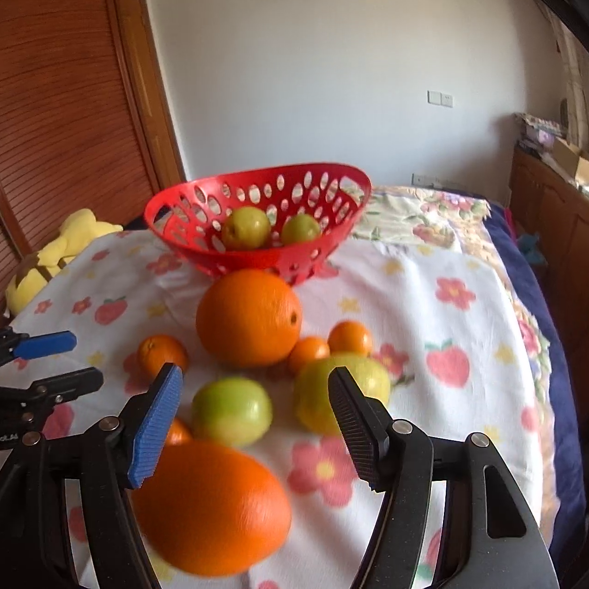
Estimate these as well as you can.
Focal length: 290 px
Camera's view: is leftward or rightward the way to push the large orange @ (248,316) so it ends up touching the top orange @ (350,335)?
rightward
In a horizontally mirrored copy of this shot, the top orange @ (350,335) sits on which side of the large orange @ (248,316), left or right?
left
